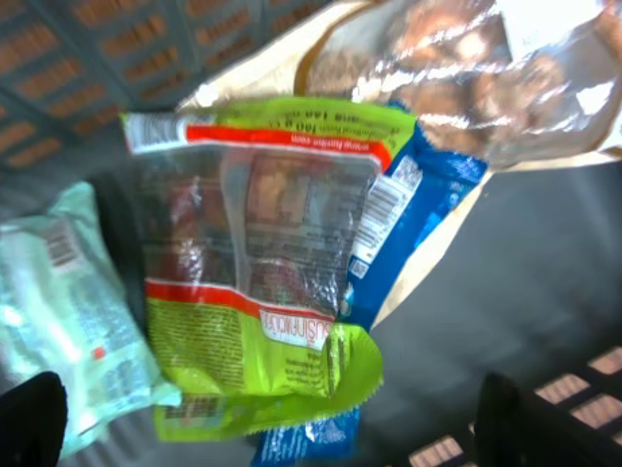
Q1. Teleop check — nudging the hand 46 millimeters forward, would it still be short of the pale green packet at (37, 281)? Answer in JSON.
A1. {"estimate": true}

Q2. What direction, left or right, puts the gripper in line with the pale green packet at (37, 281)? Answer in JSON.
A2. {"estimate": "left"}

